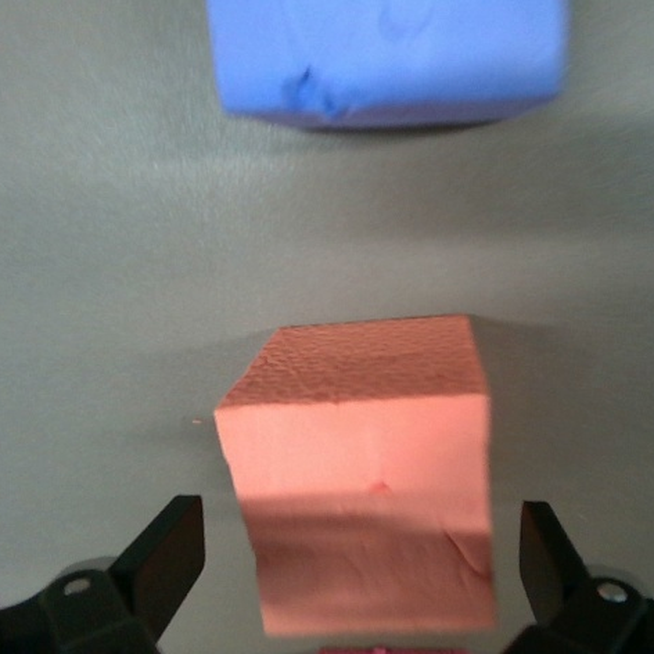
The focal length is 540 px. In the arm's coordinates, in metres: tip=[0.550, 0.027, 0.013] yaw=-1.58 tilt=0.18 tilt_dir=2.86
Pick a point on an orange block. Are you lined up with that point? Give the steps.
Orange block: at (366, 474)
Going straight down, the gripper lands at: (362, 530)
Gap right in the picture ~ 0.006 m
Gap up in the picture ~ 0.040 m
Picture right, in the arm's axes = (cos(yaw), sin(yaw)) = (cos(-1.58), sin(-1.58)) = (-0.009, -1.000)
Picture up, in the arm's axes = (-sin(yaw), cos(yaw)) = (1.000, -0.009)
Move = gap right * picture right + gap up * picture up = 0.006 * (-0.009, -1.000) + 0.040 * (1.000, -0.009) = (0.040, -0.006) m
New position = tip + move = (0.550, 0.027) + (0.040, -0.006) = (0.590, 0.021) m
Distance to move = sqrt(0.040**2 + (-0.006)**2) = 0.040 m
Lined up (within 0.02 m)? 0.040 >= 0.02, so no
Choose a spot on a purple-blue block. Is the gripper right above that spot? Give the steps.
Purple-blue block: at (385, 51)
Going straight down, the gripper lands at: (362, 530)
Gap right in the picture ~ 0.013 m
Gap up in the picture ~ 0.125 m
Picture right, in the arm's axes = (cos(yaw), sin(yaw)) = (cos(-1.58), sin(-1.58)) = (-0.009, -1.000)
Picture up, in the arm's axes = (-sin(yaw), cos(yaw)) = (1.000, -0.009)
Move = gap right * picture right + gap up * picture up = 0.013 * (-0.009, -1.000) + 0.125 * (1.000, -0.009) = (0.125, -0.014) m
New position = tip + move = (0.550, 0.027) + (0.125, -0.014) = (0.675, 0.013) m
Distance to move = sqrt(0.125**2 + (-0.014)**2) = 0.126 m
Lined up (within 0.02 m)? 0.126 >= 0.02, so no
